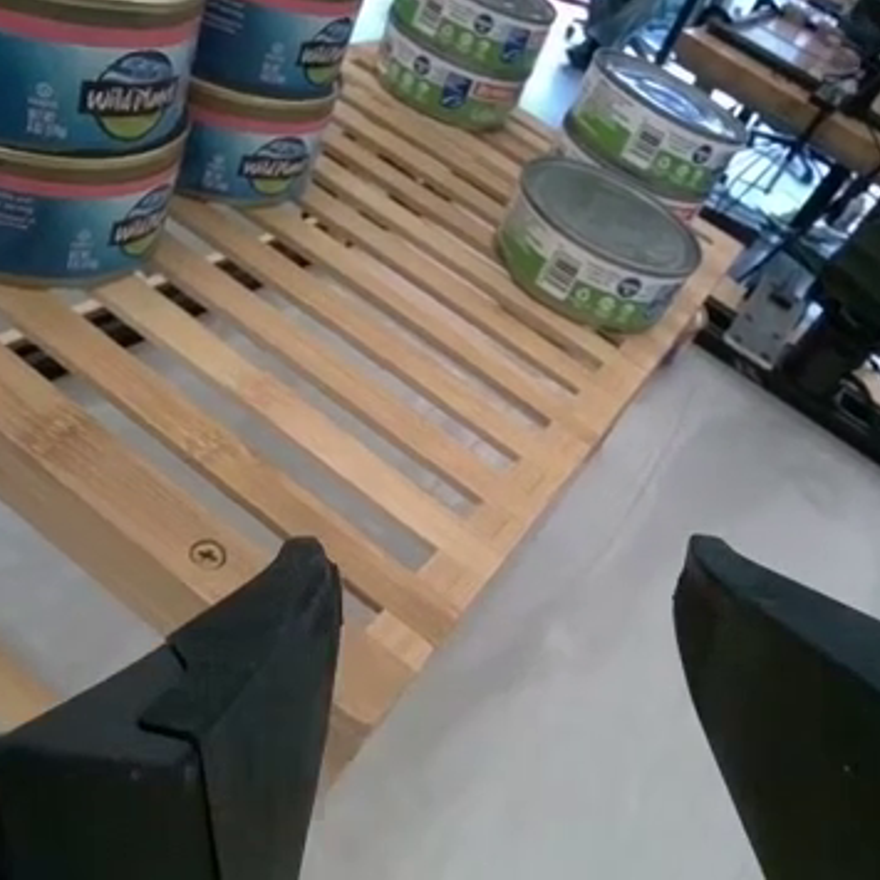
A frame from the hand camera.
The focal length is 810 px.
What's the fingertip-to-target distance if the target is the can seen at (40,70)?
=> Approx. 6.5 in
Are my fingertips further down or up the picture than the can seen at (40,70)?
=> Down
